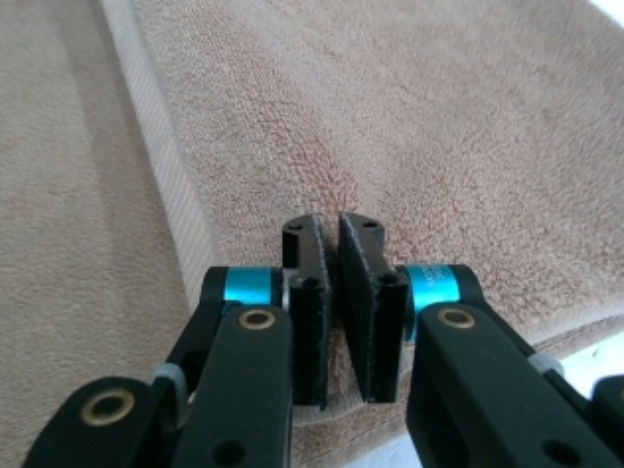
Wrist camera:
Estimate the distance between the camera and the towel near column 417, row 117. 20.4 cm
Depth-wise, point column 257, row 257 or point column 230, row 149: which comes first? Point column 257, row 257
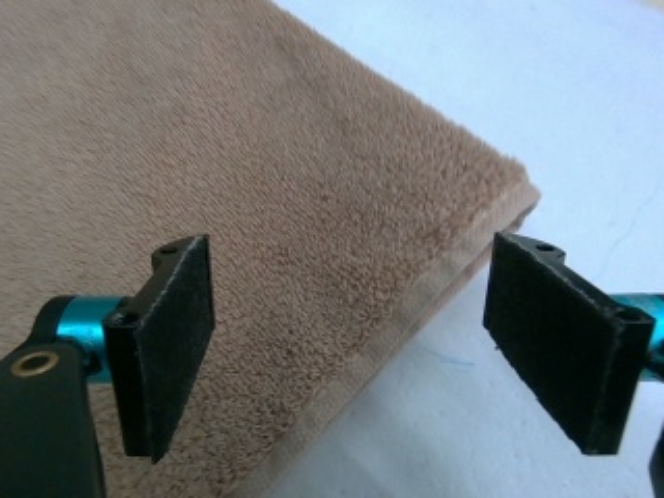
Estimate the distance between the camera and the towel near column 121, row 125. 17.1 cm
Depth-wise, point column 596, row 88 or point column 71, row 380: which comes first? Point column 71, row 380
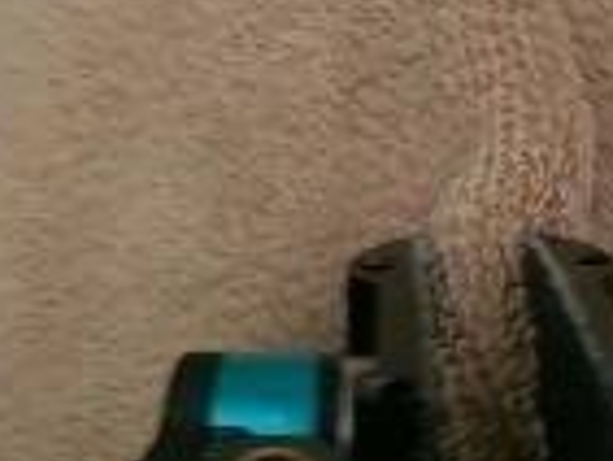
Estimate the distance between the camera and the towel near column 219, row 41. 17.3 cm
Depth-wise, point column 419, row 58 or point column 276, row 371: which comes first? Point column 276, row 371
